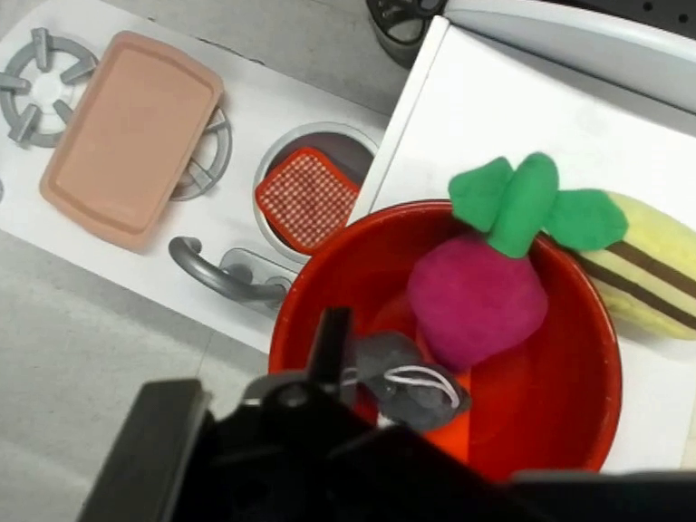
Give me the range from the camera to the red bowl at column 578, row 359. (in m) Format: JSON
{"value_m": 0.305}
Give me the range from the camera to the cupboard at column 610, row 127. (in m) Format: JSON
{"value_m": 0.343}
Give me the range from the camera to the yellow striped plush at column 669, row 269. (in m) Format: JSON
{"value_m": 0.289}
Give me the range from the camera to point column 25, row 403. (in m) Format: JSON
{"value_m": 1.385}
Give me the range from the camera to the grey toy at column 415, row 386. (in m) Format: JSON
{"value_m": 0.303}
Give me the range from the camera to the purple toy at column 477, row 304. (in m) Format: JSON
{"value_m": 0.287}
